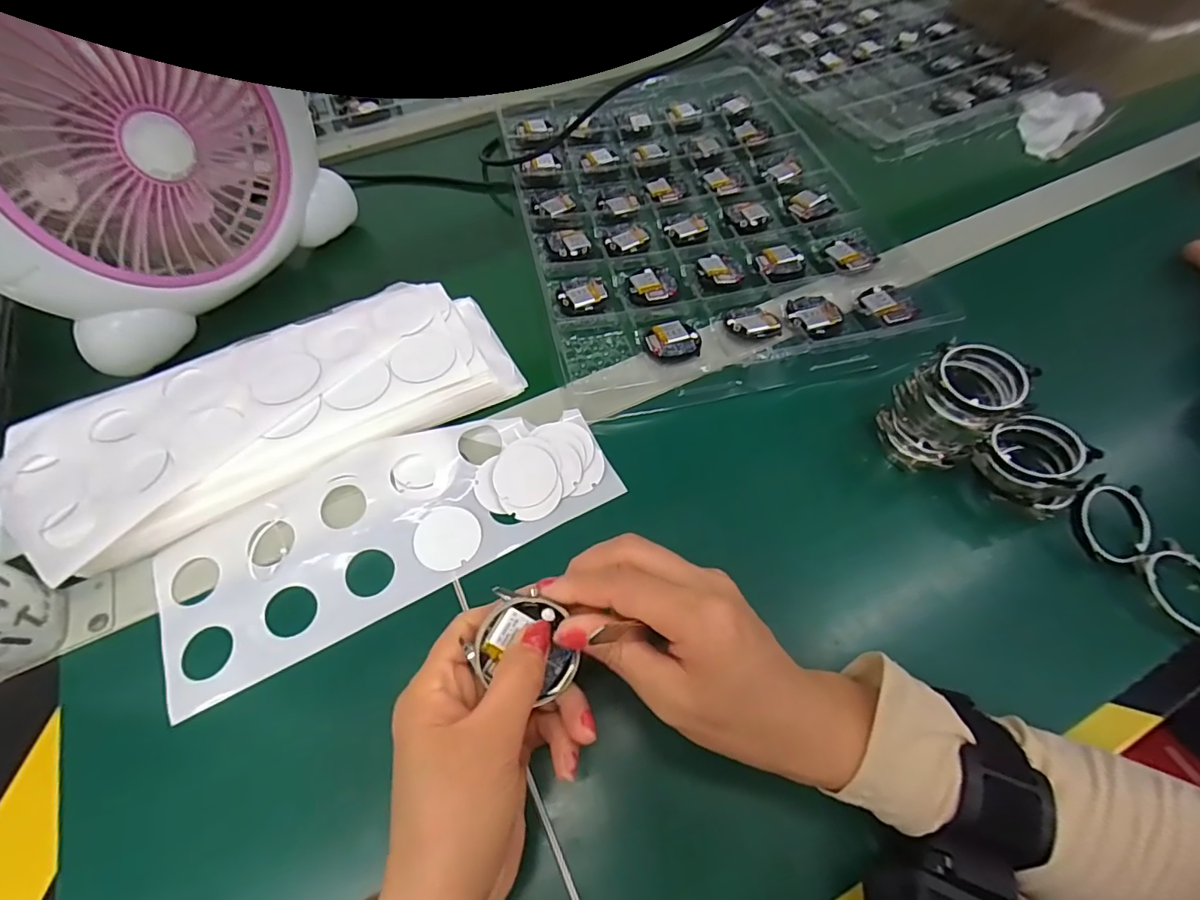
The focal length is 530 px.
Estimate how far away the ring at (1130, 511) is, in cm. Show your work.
Edges: (1104, 476), (1104, 562)
True size ≈ 5.1 cm
Size in the image = 562 - 476 = 86 px
Depth = focal length · true size / size in the image = 530 · 5.1 / 86 = 31.4 cm
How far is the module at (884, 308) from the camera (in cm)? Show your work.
Edges: (857, 311), (920, 311)
True size ≈ 4.9 cm
Size in the image = 920 - 857 = 63 px
Depth = focal length · true size / size in the image = 530 · 4.9 / 63 = 41.2 cm
